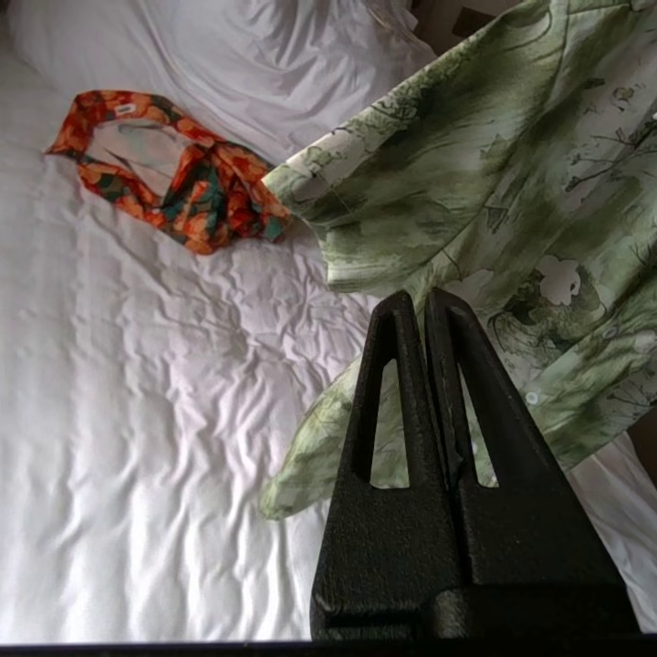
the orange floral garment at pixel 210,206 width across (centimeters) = 20.0
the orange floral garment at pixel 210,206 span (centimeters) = 45.0
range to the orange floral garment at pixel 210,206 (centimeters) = 101.8
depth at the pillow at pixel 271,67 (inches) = 41.6
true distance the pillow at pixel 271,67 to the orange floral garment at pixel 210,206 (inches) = 11.1
